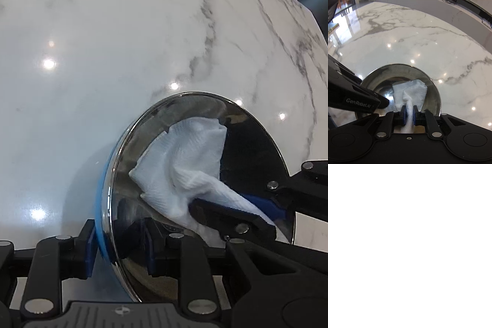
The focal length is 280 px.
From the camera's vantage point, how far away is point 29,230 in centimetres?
15.0

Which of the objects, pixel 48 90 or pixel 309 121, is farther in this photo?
pixel 309 121

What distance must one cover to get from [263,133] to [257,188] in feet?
0.121

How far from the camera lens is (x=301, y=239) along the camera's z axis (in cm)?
28.6

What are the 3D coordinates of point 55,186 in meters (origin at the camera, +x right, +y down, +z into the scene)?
(-0.068, 0.014, 0.165)

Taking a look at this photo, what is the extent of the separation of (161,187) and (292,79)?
298mm

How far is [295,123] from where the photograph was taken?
1.089 ft

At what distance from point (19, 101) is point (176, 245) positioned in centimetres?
13.8

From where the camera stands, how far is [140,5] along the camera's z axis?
9.58 inches

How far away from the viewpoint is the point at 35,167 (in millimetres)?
161

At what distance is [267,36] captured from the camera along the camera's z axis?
358 mm

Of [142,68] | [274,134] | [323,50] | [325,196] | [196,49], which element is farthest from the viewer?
[323,50]

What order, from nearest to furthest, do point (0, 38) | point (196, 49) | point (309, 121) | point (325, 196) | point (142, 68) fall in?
point (325, 196), point (0, 38), point (142, 68), point (196, 49), point (309, 121)

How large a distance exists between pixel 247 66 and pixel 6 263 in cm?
31.0

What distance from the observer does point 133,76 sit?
0.216m

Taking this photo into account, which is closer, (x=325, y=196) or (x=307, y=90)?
(x=325, y=196)

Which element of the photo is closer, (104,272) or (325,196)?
(325,196)

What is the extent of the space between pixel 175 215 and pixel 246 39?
262 mm

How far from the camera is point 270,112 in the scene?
0.304 m

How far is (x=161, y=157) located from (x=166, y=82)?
3.59 inches

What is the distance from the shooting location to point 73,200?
0.555ft

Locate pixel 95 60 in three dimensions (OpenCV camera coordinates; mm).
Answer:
(-52, -81, 202)

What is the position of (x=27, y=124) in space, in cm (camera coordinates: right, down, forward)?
(-8.8, -2.6, 16.4)
